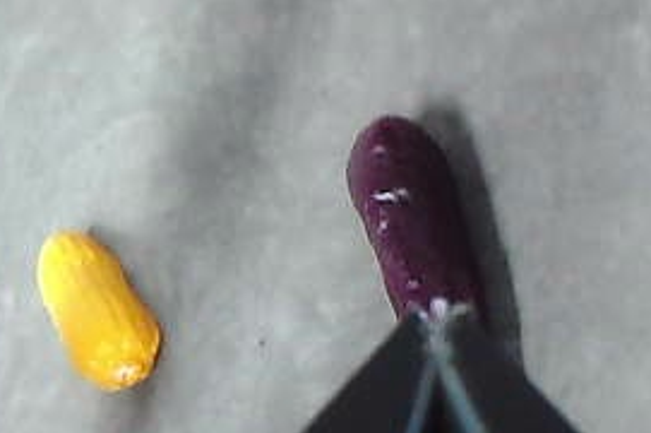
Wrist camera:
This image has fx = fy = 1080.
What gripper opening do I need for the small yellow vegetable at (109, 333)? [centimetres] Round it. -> 5
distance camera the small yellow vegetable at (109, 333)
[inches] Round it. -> 23
